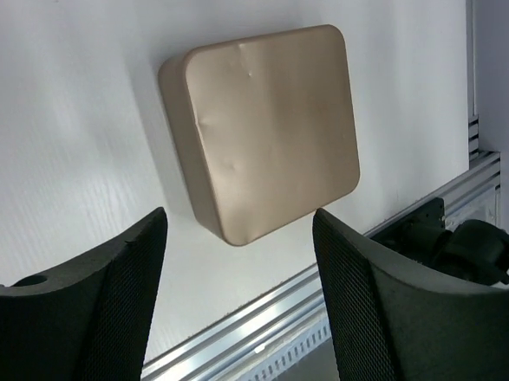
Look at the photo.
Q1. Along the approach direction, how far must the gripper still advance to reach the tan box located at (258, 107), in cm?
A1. Looks like 16.0 cm.

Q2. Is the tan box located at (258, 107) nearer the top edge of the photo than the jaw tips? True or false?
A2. True.

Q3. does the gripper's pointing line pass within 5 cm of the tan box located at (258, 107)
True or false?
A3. false

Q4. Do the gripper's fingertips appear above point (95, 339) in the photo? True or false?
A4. True.

